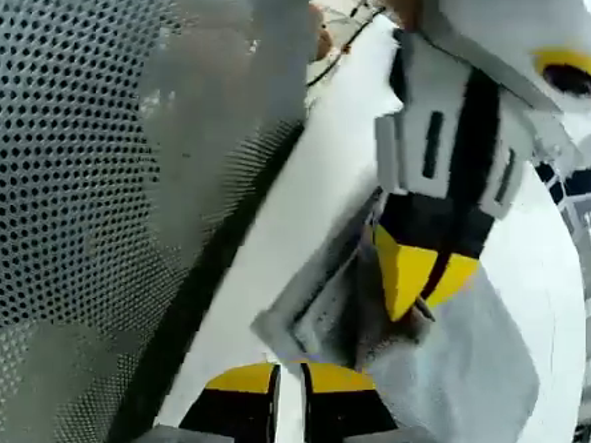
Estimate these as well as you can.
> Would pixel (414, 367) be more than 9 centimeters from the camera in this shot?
Yes
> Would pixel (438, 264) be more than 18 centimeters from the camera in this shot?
No
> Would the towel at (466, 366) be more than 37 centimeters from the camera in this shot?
No
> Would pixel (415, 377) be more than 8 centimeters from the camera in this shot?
Yes
